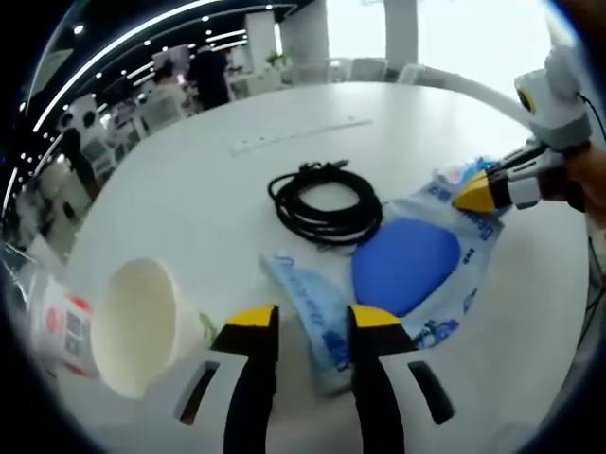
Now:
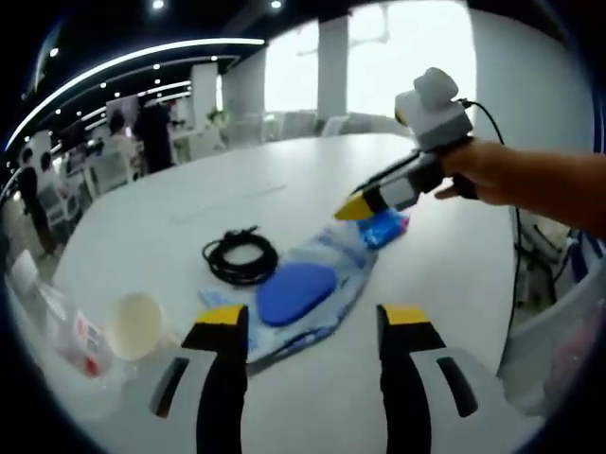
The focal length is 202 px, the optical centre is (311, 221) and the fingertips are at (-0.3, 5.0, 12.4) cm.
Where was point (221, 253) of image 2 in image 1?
[295, 191]
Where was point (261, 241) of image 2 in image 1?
[356, 181]
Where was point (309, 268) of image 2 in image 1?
[424, 227]
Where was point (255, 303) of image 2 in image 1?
[351, 274]
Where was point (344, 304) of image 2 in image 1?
[470, 288]
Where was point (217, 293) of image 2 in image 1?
[289, 259]
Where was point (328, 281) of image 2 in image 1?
[452, 250]
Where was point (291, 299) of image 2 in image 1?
[406, 275]
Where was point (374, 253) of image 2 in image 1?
[498, 219]
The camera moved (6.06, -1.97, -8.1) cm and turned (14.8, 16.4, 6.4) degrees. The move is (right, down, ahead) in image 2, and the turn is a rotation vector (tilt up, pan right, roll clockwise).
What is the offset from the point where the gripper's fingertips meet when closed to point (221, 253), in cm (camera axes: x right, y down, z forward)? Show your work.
Match in image 1: (295, 191)
Lens distortion: too large to triangulate
Depth ≈ 27.6 cm
Right of the camera ≈ -13.4 cm
Down from the camera ≈ 4.7 cm
From the fingertips = (right, down, depth) - fingertips = (-13.4, 4.7, 27.6) - (-0.3, 5.0, 12.4) = (-13.1, -0.3, 15.2) cm
If I closed now, would that point be between the fingertips? no
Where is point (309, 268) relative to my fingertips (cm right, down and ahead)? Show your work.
Match in image 1: (424, 227)
Lens distortion: too large to triangulate
Depth ≈ 26.3 cm
Right of the camera = (x - centre x) * depth / focal length = (309 - 311) * 26.3 / 202 = -0.3 cm
Down from the camera = (y - centre y) * depth / focal length = (268 - 221) * 26.3 / 202 = 6.1 cm
From the fingertips = (right, down, depth) - fingertips = (-0.3, 6.1, 26.3) - (-0.3, 5.0, 12.4) = (0.0, 1.1, 13.9) cm
If I closed now, would that point be between the fingertips? no
